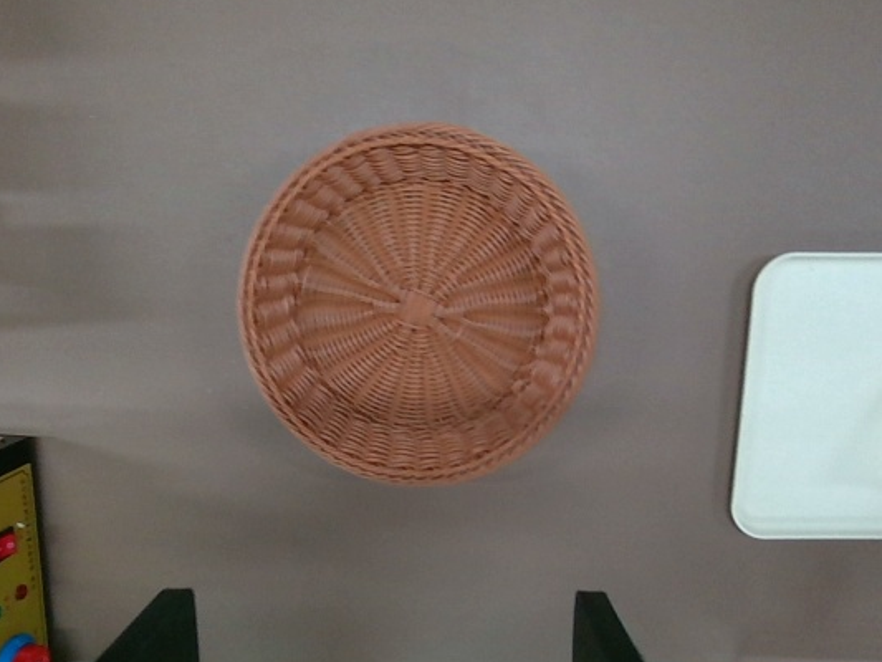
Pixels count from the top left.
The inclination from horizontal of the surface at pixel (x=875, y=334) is 0°.
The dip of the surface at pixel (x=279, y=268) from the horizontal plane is 58°.
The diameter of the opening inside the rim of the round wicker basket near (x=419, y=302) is 276 mm.
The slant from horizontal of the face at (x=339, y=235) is 9°.
